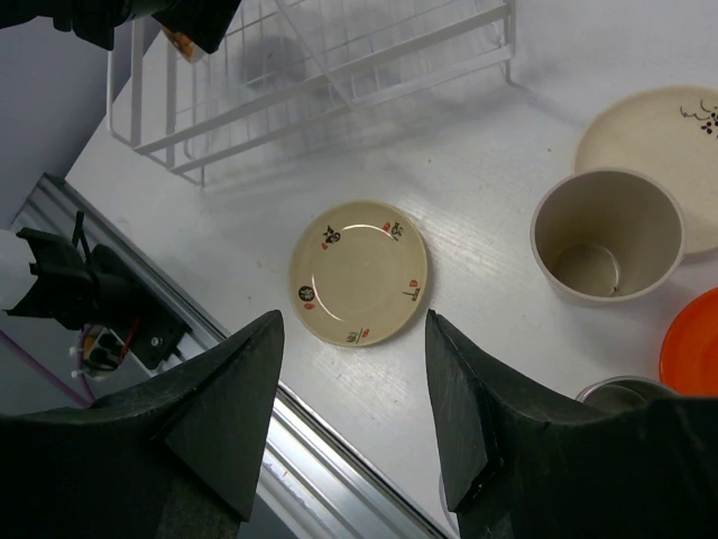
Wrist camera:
(1) fingertips—the orange plate located at column 689, row 353 distance? Use a full sentence.
Solution: The straight-line distance between the gripper tips and the orange plate located at column 689, row 353 is 32.5 cm.
(2) How far forward must the end effector still travel before its fingertips come level with the tall beige cup located at column 607, row 227? Use a full sentence.
Solution: Along the gripper's pointing direction, the tall beige cup located at column 607, row 227 lies ahead of the fingertips by 17.0 cm.
(3) Side of the tall beige cup located at column 607, row 227 with respect to the end effector: left or right? Use a full sentence.
Solution: The side of the gripper that the tall beige cup located at column 607, row 227 is on is the right.
